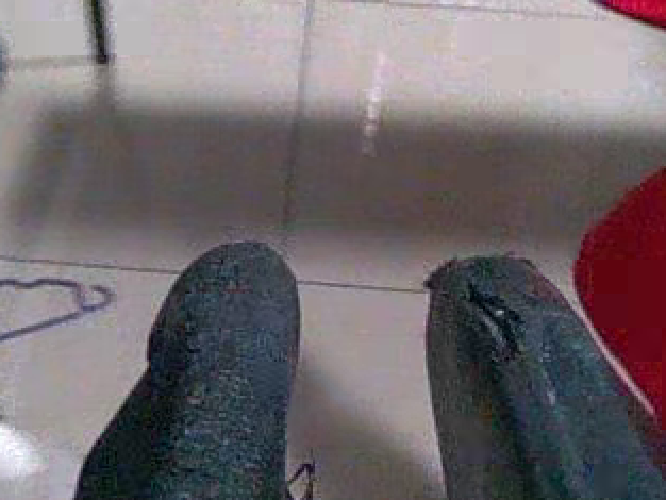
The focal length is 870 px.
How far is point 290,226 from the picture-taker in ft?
3.236

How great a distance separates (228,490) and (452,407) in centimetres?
3.1

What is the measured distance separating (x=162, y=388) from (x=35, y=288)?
2.932 ft

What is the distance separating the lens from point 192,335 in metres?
0.077

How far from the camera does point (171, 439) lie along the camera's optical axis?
64mm

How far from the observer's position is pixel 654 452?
2.61 inches

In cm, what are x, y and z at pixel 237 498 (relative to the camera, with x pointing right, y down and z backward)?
(-0.7, 1.8, -6.1)

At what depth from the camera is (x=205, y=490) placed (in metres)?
0.061

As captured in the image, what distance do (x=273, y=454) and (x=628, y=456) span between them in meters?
0.027

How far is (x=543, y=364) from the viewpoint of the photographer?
0.072 m

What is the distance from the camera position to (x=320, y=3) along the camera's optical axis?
1225 mm

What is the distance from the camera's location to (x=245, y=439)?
66 mm

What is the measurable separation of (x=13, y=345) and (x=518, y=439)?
879 mm

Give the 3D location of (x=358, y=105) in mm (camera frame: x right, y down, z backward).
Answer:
(31, -185, -1110)

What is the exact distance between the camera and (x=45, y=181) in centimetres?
99.1

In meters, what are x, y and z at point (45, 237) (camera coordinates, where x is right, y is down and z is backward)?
(-0.324, -0.012, -0.946)
